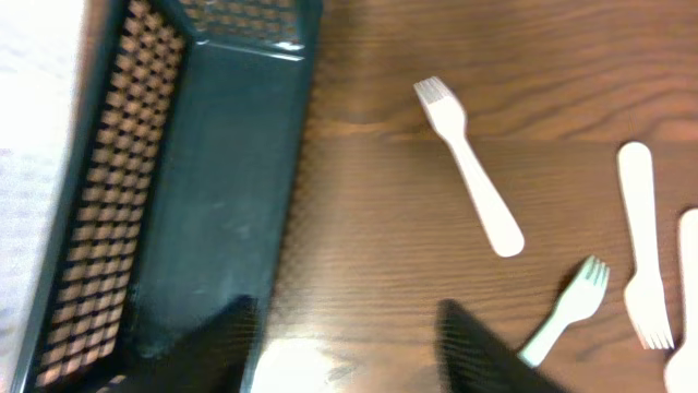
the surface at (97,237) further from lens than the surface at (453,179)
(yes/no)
No
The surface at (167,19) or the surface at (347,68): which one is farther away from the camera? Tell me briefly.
Looks like the surface at (347,68).
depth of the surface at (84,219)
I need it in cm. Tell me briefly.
Depth: 21.2 centimetres.
